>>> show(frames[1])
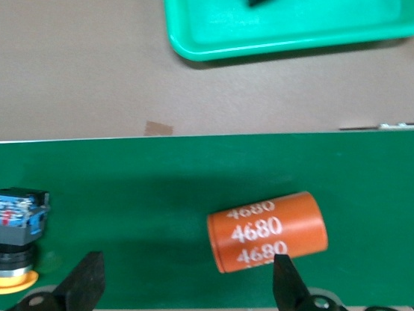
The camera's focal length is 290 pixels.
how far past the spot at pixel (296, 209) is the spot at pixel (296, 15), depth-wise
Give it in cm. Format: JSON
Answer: {"estimate_cm": 7.6}
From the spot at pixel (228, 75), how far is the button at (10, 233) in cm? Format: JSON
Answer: {"estimate_cm": 23.8}
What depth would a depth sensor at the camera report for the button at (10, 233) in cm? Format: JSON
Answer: {"estimate_cm": 22.4}
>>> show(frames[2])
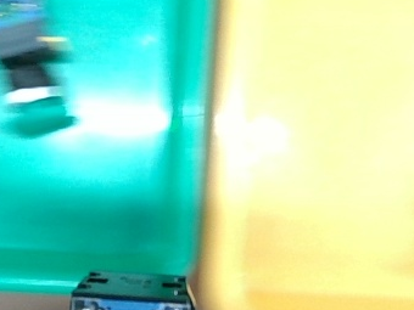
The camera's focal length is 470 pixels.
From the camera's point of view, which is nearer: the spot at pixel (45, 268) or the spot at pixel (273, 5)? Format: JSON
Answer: {"estimate": "spot at pixel (45, 268)"}
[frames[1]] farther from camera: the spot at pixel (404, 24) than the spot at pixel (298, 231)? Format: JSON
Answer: {"estimate": true}
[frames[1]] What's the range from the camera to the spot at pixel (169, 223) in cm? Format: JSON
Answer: {"estimate_cm": 24.1}
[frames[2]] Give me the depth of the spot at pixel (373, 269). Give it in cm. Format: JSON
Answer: {"estimate_cm": 30.7}
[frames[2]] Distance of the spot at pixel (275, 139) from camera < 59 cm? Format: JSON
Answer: {"estimate": true}
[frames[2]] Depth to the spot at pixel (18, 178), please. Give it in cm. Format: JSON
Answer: {"estimate_cm": 27.0}
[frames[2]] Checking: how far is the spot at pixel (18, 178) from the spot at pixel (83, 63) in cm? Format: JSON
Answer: {"estimate_cm": 7.8}
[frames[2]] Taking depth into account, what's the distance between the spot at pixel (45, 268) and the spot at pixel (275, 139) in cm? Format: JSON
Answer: {"estimate_cm": 15.7}
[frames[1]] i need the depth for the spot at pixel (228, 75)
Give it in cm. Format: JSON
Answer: {"estimate_cm": 29.9}
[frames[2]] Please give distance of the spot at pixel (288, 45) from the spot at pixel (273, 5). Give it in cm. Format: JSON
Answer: {"estimate_cm": 2.5}
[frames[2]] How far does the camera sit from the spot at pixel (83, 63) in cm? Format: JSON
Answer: {"estimate_cm": 27.8}
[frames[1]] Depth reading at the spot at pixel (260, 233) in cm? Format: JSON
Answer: {"estimate_cm": 20.9}
